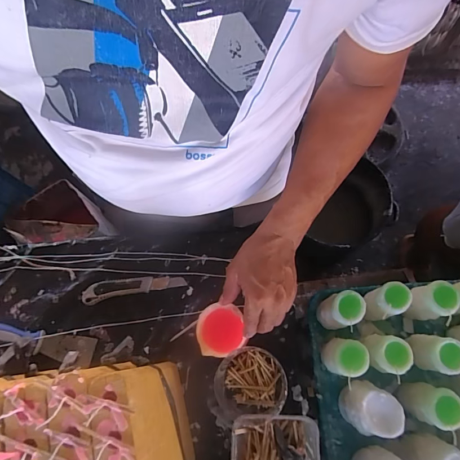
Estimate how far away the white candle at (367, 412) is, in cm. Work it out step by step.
Edges: (339, 393), (404, 429)
Actual size parallel to the image plane ≈ 11.6 cm
Size in pixels = √((404 − 339)² + (429 − 393)²) = 74 px
Focal length ≈ 340 px
Distance = focal length × actual size ÷ size in pixels = 340 × 11.6 ÷ 74 = 53.3 cm
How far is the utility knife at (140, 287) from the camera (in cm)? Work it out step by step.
Edges: (80, 299), (182, 277)
Actual size parallel to the image plane ≈ 18.6 cm
Size in pixels = √((182 − 80)² + (299 − 277)²) = 104 px
Distance = focal length × actual size ÷ size in pixels = 340 × 18.6 ÷ 104 = 60.8 cm
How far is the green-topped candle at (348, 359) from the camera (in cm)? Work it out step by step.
Edges: (326, 342), (365, 372)
Actual size parallel to the image plane ≈ 8.0 cm
Size in pixels = √((365 − 326)² + (372 − 342)²) = 49 px
Distance = focal length × actual size ÷ size in pixels = 340 × 8.0 ÷ 49 = 55.5 cm
